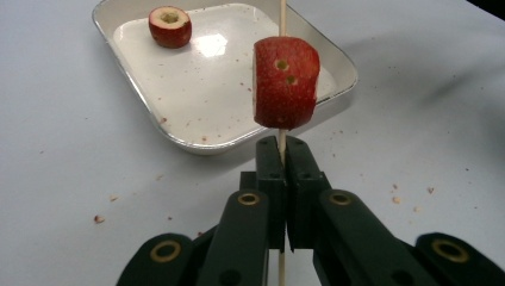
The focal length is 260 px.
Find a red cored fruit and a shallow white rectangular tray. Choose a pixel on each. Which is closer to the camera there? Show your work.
Red cored fruit: at (286, 67), depth: about 6.6 cm
Shallow white rectangular tray: at (189, 80), depth: about 17.2 cm
Comparison: 6.6 < 17.2
Closer to the camera: red cored fruit
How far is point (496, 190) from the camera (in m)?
0.172
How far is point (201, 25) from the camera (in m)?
0.210
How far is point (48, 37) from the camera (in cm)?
17.4
